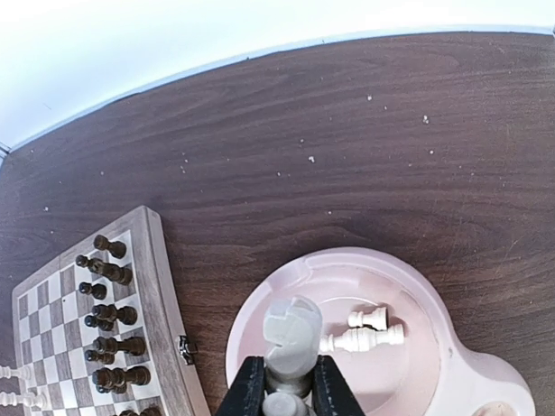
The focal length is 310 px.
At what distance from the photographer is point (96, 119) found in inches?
16.84

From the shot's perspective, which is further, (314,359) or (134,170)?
(134,170)

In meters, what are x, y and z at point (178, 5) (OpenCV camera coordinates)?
(-0.123, -0.249, 0.307)

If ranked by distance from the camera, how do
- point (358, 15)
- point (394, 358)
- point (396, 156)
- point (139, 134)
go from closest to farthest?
point (394, 358) < point (396, 156) < point (358, 15) < point (139, 134)

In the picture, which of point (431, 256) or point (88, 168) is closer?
point (431, 256)

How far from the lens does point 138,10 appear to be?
0.308 meters

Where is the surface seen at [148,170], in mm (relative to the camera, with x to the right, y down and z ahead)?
(-150, -44, 333)

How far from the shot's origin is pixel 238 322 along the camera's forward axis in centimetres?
18.2

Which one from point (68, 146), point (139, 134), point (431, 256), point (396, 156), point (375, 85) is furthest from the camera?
point (68, 146)

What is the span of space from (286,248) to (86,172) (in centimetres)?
32.2

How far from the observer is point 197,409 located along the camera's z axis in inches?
7.80

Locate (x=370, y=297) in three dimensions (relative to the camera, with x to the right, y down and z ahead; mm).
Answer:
(63, 61, 197)

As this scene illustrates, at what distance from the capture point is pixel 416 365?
165mm

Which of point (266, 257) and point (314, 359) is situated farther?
point (266, 257)

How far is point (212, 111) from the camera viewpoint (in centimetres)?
33.5

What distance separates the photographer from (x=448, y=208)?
21.5cm

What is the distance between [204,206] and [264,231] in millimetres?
69

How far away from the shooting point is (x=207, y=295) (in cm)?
25.1

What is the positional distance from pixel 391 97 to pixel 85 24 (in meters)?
0.409

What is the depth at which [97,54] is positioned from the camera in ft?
1.206

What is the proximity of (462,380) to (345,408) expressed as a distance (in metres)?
0.118

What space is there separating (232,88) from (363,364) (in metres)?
0.313

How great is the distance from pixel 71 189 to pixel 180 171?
208 mm
